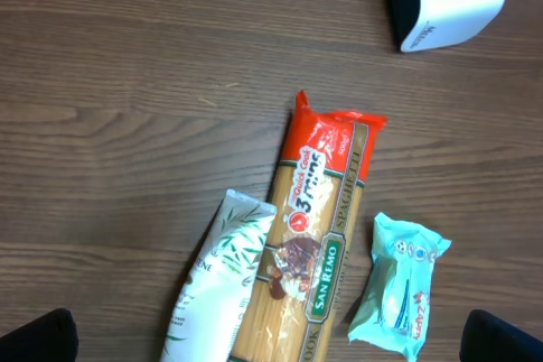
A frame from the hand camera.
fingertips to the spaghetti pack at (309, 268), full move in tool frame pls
right 4.0 cm, down 11.9 cm, forward 18.8 cm
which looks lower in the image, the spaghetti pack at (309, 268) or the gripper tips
the gripper tips
